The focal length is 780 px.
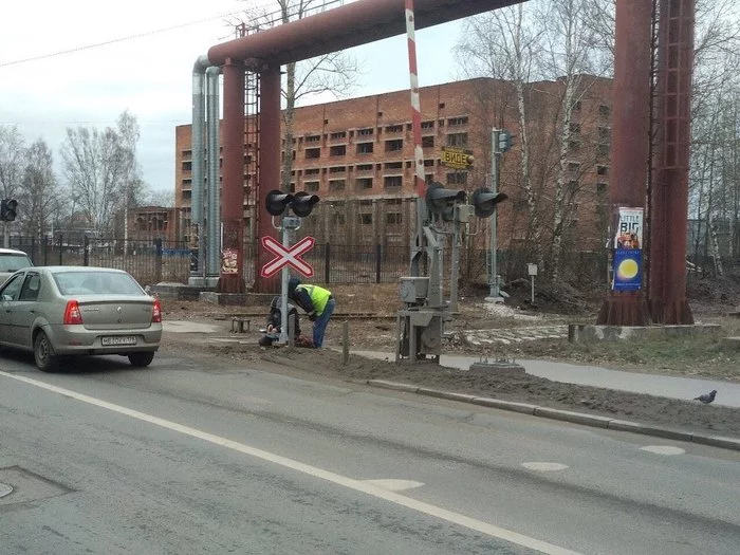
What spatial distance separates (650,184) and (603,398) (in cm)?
1006

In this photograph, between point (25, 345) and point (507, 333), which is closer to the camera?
point (25, 345)

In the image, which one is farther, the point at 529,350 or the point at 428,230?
the point at 529,350

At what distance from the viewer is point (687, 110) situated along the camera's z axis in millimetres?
18078

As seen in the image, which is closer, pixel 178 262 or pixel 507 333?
pixel 507 333

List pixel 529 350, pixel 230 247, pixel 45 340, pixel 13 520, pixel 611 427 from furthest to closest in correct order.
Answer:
pixel 230 247 > pixel 529 350 > pixel 45 340 > pixel 611 427 > pixel 13 520

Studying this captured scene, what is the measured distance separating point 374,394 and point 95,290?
15.6 ft

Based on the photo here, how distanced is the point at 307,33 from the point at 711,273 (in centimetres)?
3128

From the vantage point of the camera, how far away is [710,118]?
137 ft

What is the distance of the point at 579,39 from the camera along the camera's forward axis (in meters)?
34.2

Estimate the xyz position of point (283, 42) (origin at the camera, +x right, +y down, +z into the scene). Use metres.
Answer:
(-2.65, -7.21, 24.06)

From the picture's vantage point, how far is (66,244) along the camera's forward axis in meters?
34.3

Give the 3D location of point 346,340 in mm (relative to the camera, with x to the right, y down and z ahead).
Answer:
(-389, 1039, 12828)

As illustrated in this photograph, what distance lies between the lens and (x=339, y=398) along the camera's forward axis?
10477mm

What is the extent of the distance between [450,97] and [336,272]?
48.1 meters

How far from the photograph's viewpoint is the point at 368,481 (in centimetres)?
630

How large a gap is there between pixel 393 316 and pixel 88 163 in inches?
2415

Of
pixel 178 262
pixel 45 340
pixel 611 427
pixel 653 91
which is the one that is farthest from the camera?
pixel 178 262

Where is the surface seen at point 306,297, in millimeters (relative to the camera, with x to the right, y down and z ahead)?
(-1187, 373, 14539)

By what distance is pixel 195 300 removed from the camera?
86.5 ft

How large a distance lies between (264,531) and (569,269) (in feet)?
110

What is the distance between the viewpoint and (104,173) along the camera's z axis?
76.6 m

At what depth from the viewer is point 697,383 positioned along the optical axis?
1176 cm
